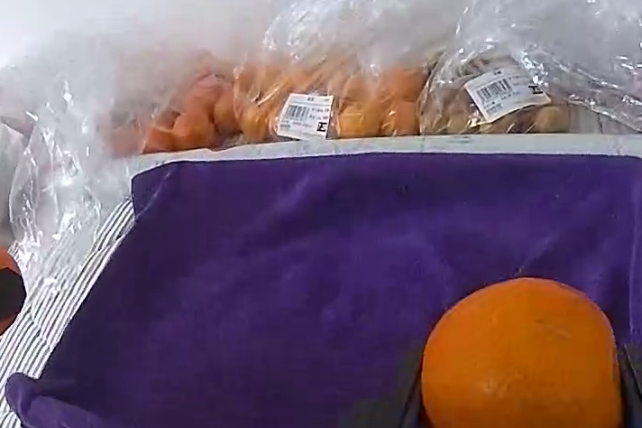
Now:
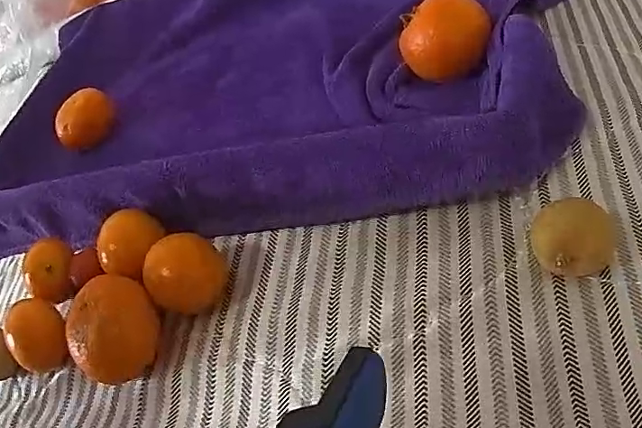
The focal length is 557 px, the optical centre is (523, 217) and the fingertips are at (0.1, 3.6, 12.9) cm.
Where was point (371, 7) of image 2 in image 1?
[492, 248]
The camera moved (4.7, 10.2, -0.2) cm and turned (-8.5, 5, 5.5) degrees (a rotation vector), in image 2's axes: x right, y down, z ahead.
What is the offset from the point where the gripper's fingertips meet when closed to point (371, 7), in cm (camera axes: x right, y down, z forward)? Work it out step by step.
Match in image 1: (492, 248)
Lens distortion: too large to triangulate
Estimated depth ≈ 30.2 cm
Right of the camera ≈ -9.0 cm
Down from the camera ≈ -12.3 cm
Offset = (right, down, depth) - fingertips = (-9.0, -12.3, 30.2) - (0.1, 3.6, 12.9) = (-9.1, -15.9, 17.3) cm
Between the fingers? no
